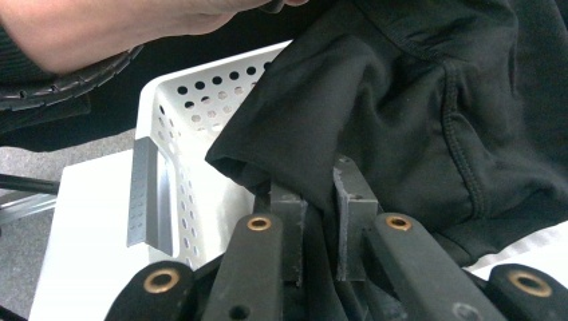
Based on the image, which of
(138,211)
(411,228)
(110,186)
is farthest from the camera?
(110,186)

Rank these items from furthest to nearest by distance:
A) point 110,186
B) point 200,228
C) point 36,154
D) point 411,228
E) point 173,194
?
point 36,154 > point 110,186 > point 200,228 > point 173,194 > point 411,228

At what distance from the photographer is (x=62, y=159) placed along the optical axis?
1260 millimetres

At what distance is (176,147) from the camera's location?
0.237m

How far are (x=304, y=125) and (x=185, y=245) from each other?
13.4cm

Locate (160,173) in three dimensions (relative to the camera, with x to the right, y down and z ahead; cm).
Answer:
(-8.3, 0.8, 19.6)

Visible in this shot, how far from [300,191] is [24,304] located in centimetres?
131.5

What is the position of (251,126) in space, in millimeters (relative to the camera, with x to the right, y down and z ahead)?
(-11, -13, 105)

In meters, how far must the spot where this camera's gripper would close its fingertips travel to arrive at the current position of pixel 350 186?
0.030

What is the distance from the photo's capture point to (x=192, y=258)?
7.58 inches

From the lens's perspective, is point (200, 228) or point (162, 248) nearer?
point (162, 248)

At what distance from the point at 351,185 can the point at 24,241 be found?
1431 mm

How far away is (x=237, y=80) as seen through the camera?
251mm

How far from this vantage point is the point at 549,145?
0.156 metres

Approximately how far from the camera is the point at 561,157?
15.1cm

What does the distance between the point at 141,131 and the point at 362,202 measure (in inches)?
6.87

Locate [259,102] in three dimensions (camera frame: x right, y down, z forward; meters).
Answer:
(-0.009, -0.023, 0.112)

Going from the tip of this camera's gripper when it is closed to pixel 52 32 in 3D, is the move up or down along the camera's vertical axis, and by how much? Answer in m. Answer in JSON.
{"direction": "up", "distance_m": 0.077}

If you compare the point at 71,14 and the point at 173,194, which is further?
the point at 173,194

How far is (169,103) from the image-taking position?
0.806 feet

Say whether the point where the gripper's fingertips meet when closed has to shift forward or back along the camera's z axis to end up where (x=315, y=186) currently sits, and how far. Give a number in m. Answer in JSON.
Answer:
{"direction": "back", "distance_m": 0.025}

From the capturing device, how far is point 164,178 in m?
0.200

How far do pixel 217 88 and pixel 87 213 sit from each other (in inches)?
6.48

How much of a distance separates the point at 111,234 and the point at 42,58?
14.9cm

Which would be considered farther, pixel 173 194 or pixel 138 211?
pixel 173 194

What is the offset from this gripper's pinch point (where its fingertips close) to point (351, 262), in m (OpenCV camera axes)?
(0.009, 0.019, -0.036)

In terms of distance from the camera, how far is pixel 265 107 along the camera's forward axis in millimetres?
110
